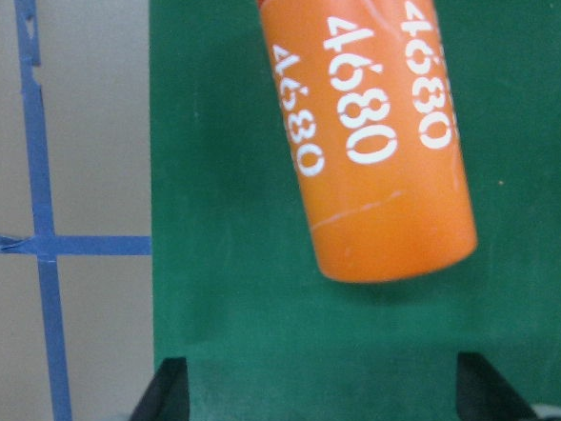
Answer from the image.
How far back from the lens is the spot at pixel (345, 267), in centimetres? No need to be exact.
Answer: 13 centimetres
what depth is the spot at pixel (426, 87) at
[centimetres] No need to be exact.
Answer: 12 centimetres
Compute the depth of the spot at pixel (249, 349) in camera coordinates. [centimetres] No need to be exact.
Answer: 16 centimetres
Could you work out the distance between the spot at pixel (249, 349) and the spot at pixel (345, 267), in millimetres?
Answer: 51 millimetres
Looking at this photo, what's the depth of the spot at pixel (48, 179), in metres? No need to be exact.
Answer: 0.22 metres
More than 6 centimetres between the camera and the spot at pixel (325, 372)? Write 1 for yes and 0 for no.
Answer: 1
